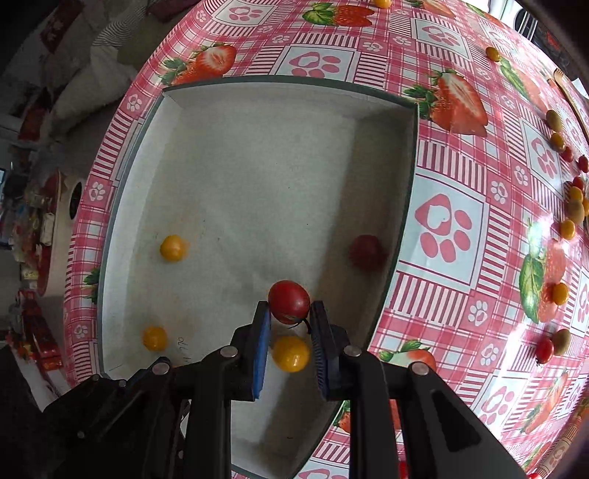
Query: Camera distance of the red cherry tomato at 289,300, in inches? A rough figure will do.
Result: About 4 in
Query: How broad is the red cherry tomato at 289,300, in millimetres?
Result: About 22 mm
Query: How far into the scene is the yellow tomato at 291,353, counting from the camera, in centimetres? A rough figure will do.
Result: About 12 cm
